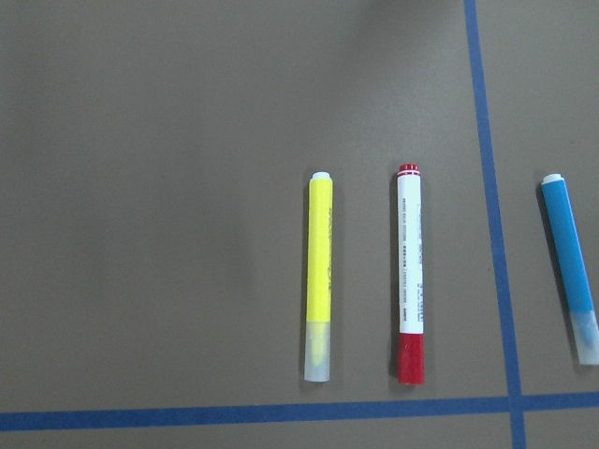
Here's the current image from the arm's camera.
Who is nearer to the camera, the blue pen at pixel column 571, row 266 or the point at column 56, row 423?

The point at column 56, row 423.

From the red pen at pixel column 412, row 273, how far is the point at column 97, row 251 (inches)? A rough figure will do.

About 8 inches apart.

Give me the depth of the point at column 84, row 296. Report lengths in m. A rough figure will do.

Estimated at 0.27 meters.

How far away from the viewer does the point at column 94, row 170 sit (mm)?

Depth: 283 millimeters.

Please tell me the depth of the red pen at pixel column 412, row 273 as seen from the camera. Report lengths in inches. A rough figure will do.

I'd say 11 inches.

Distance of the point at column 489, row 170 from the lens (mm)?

About 323 millimeters.

